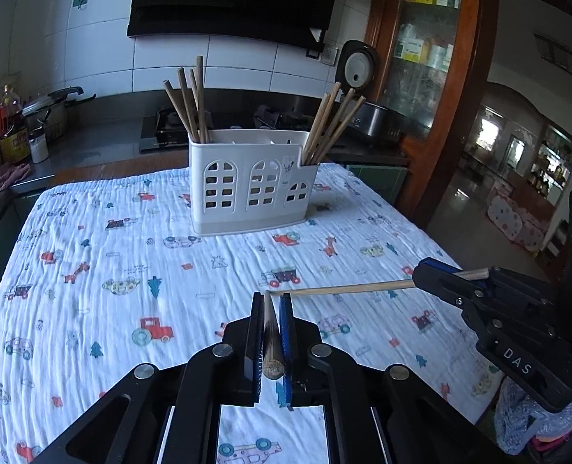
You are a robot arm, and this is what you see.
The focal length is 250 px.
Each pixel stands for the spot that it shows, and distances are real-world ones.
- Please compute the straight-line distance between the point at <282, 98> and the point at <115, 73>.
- 81.3 centimetres
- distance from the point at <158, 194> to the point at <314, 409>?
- 42.4 centimetres
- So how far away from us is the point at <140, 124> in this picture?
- 80.5 centimetres
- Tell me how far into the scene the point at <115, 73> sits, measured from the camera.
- 72.6 centimetres
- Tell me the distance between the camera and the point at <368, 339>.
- 26.8 centimetres
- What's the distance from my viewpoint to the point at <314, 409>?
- 19.5 centimetres
